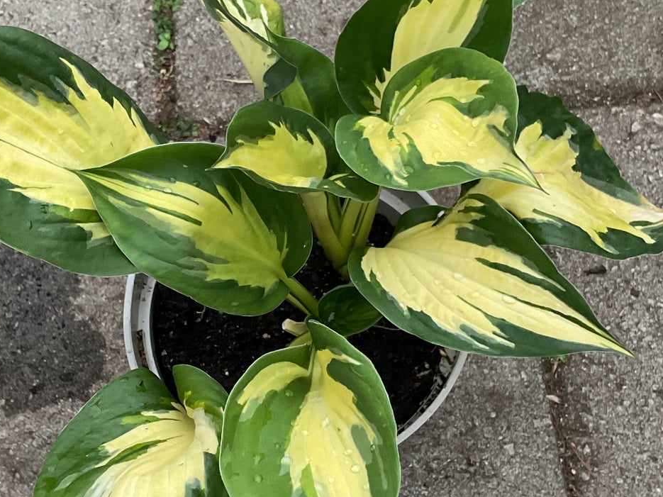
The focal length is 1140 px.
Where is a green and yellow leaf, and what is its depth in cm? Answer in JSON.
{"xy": [8, 133], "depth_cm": 45.1}
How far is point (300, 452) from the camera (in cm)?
43.8
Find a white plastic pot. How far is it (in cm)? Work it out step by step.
Pixel: (145, 325)
Opposite edges: (123, 315), (465, 356)
Size in pixels = √((465 - 123)² + (356 - 315)²) = 344 px
Real size ≈ 17.3 cm
Depth = focal length · real size / size in pixels = 1140 · 17.3 / 344 = 57.3 cm
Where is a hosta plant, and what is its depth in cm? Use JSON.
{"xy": [256, 254], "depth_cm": 47.0}
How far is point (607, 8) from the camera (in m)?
0.728
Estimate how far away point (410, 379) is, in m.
0.581
